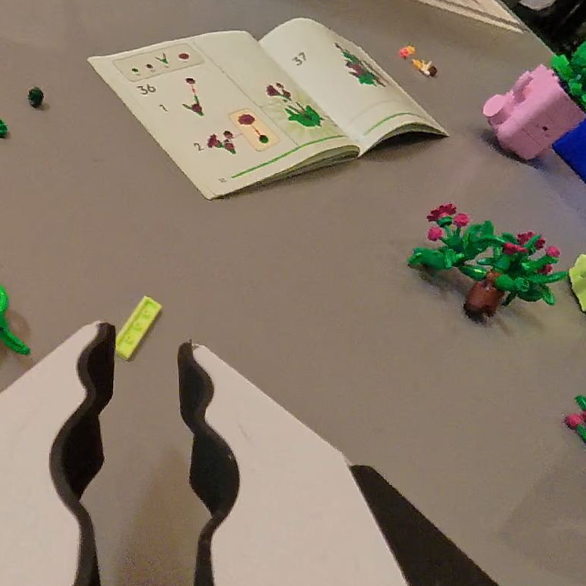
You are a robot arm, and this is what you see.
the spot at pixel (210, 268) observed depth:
27.0 cm.
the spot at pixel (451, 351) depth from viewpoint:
33.0 cm.
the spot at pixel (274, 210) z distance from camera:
32.8 cm.
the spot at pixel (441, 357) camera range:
32.2 cm.
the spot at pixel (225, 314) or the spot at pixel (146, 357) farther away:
The spot at pixel (225, 314).
